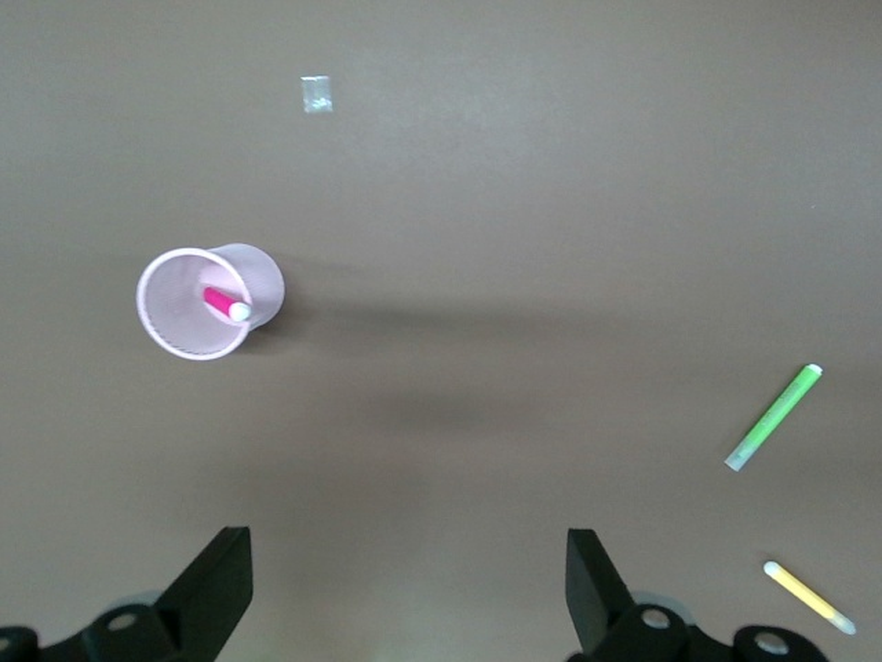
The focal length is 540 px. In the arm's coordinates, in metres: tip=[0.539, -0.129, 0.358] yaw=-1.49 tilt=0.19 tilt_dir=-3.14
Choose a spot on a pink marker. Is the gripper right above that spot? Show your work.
Pink marker: at (234, 309)
Spot straight below the gripper: (439, 298)
Error right in the picture ≈ -0.151 m
Error up in the picture ≈ 0.019 m (measured in the arm's xy plane; from this camera angle, the point appears below the landing spot)
Picture right, in the arm's axes = (cos(yaw), sin(yaw)) = (cos(-1.49), sin(-1.49)) = (0.081, -0.997)
Picture up, in the arm's axes = (-sin(yaw), cos(yaw)) = (0.997, 0.081)
Move = error right · picture right + error up · picture up = -0.151 · (0.081, -0.997) + 0.019 · (0.997, 0.081) = (0.007, 0.152) m
Goal = tip + move = (0.539, -0.129) + (0.007, 0.152) = (0.546, 0.023) m
Distance to move = √(0.007² + 0.152²) = 0.152 m
Lined up (within 0.02 m)? 0.152 ≥ 0.02, so no
